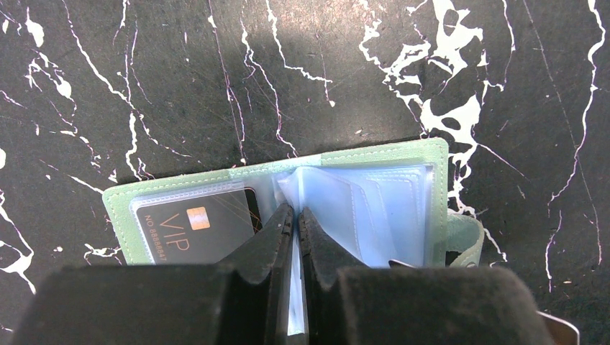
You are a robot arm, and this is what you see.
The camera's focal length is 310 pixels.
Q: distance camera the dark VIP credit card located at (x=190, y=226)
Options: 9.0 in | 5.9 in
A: 5.9 in
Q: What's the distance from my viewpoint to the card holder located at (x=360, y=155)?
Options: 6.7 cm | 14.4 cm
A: 14.4 cm
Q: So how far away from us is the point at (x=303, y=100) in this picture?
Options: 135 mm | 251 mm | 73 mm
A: 135 mm
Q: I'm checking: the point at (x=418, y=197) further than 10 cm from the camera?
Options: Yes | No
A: Yes
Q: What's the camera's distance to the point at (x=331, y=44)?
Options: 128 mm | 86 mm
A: 128 mm
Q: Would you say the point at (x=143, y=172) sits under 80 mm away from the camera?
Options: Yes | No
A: No
